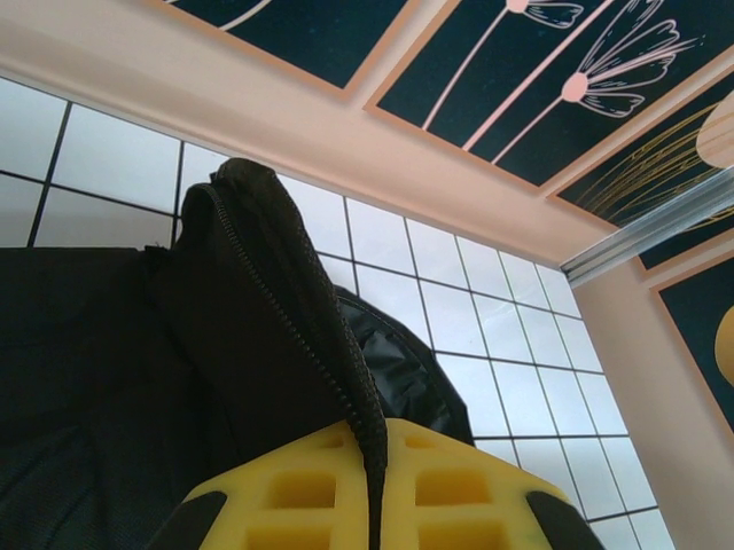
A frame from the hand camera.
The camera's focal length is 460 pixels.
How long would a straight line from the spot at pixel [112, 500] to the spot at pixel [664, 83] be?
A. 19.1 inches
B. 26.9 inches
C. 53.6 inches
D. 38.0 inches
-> B
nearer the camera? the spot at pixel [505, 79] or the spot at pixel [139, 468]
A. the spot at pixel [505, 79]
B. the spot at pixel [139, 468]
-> B
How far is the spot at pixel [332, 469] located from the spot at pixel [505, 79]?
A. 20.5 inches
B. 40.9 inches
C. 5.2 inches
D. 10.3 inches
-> A
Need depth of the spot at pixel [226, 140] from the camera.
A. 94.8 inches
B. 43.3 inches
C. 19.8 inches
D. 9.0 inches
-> C
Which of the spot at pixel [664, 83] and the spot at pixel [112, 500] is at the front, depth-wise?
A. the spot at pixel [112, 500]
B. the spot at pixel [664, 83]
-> A
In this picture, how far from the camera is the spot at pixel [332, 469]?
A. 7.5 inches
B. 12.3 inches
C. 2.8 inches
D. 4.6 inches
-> C
